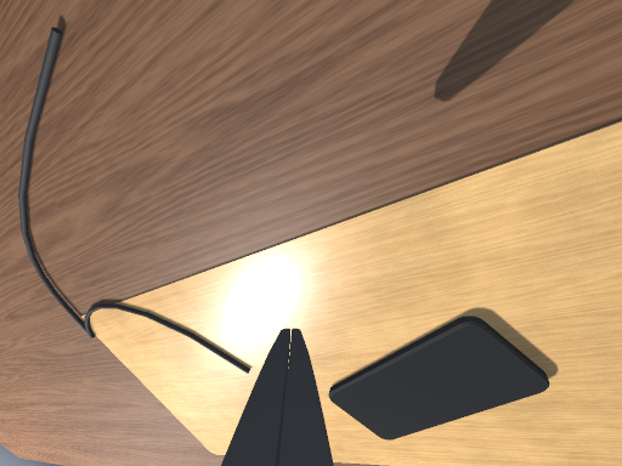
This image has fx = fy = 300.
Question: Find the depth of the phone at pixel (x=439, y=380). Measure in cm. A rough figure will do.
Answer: The phone at pixel (x=439, y=380) sits about 20 centimeters away.

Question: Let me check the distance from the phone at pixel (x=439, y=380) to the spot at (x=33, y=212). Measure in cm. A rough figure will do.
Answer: It comes to 36 centimeters.

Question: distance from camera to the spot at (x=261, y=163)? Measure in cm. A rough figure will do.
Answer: Its depth is about 17 centimeters.

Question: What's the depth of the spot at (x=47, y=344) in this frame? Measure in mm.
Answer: 389 millimeters, roughly.

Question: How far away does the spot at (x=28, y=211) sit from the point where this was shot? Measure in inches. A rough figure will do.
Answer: I'd estimate 10 inches.

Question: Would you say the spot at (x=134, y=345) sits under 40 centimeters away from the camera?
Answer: Yes.

